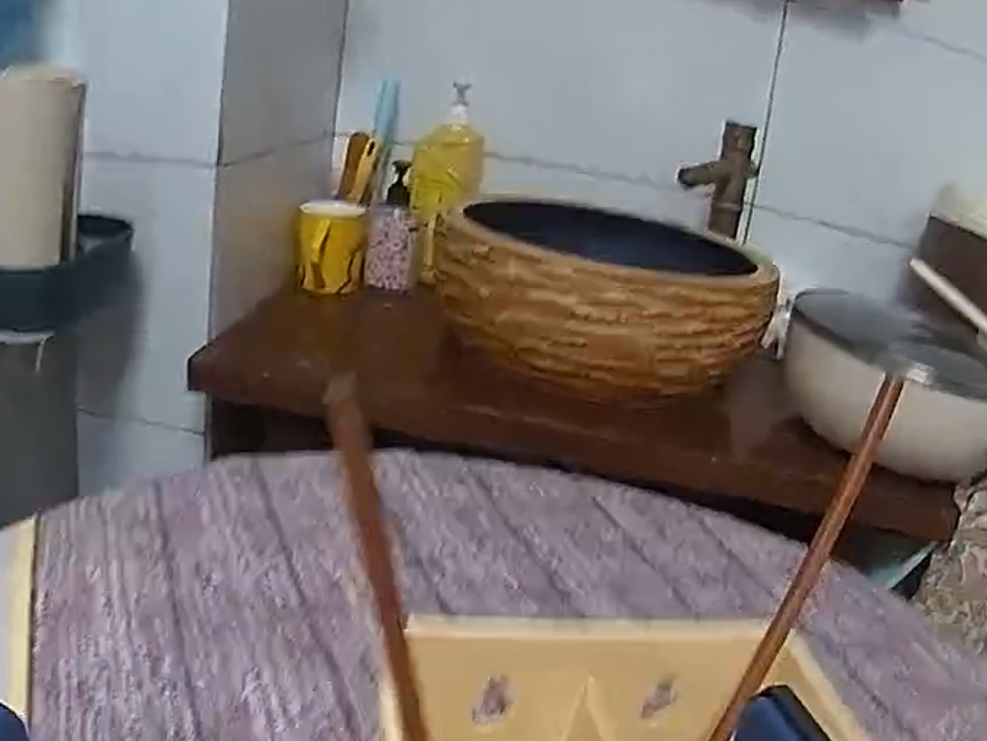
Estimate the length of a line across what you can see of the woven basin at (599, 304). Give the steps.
Physical size ~ 34.0 cm
Opposite edges: (435, 268), (760, 339)
Size in pixels = sqrt((760 - 435)**2 + (339 - 268)**2) = 333 px
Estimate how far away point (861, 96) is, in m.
1.010
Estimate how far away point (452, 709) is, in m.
0.277
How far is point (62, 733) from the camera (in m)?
0.400
